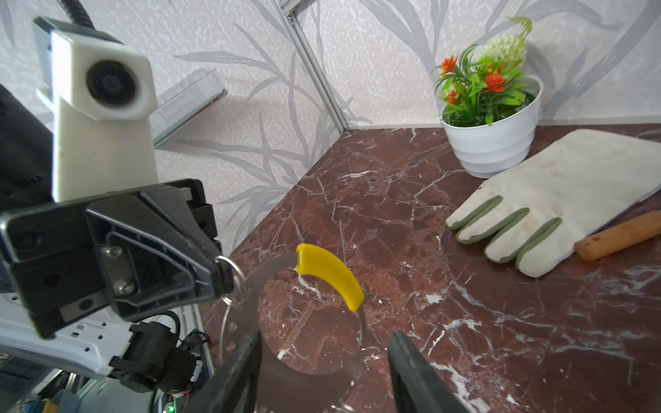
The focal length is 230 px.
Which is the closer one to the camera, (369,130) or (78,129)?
(78,129)

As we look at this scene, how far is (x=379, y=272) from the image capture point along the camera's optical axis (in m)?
0.403

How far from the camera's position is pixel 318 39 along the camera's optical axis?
70.7 cm

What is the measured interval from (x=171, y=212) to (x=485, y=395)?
1.093 feet

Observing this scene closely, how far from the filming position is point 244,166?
75.1 centimetres

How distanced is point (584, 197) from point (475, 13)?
342mm

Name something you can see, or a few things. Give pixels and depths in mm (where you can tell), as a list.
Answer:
- yellow sleeve (331, 275)
- pale cloth glove (554, 200): 316 mm
- keyring (255, 297)
- small silver ring (239, 275)

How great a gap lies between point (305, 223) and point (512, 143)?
0.441 metres

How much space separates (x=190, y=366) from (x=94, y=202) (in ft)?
1.473

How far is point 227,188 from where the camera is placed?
73.8cm

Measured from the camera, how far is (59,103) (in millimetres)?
109

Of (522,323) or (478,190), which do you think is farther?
(478,190)

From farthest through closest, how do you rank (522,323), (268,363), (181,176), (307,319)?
(181,176) → (307,319) → (522,323) → (268,363)

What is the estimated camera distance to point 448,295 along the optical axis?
12.75 inches

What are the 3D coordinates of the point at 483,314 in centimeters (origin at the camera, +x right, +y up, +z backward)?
(20.1, -12.3, -29.0)

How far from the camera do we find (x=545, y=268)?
27.9 cm

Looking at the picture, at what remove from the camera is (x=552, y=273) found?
28.1 cm

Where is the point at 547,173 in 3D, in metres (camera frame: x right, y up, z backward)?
(0.334, 0.048, -0.344)
